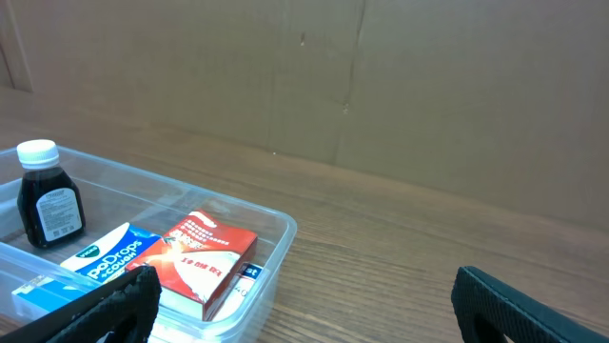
[request] Does the red box at (202, 253) lie closer than 80 mm to the tips of the claw?
[reply] No
[request] L/R offset to the container at (127, 194) from the tips, in mm? A rough figure will do.
[reply] The arm's lateral step to align the jaws with the container at (127, 194) is 192 mm to the left.
[request] For alignment with the dark bottle at (49, 204), would you move the gripper left or right?
[reply] Horizontally, the dark bottle at (49, 204) is offset from the gripper to the left.
[request] Does the TCP fall short of the container at (127, 194) after 500 mm along its heading?
[reply] No
